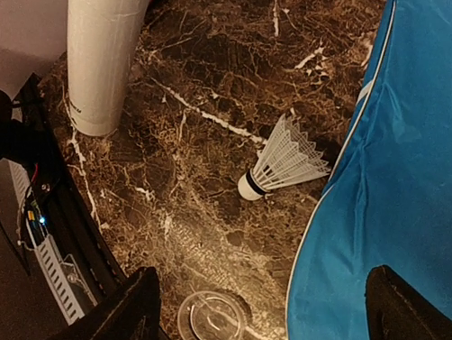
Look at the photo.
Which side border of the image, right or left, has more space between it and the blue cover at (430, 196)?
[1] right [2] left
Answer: 2
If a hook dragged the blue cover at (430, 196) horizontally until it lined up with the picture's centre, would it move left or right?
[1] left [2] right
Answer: 1
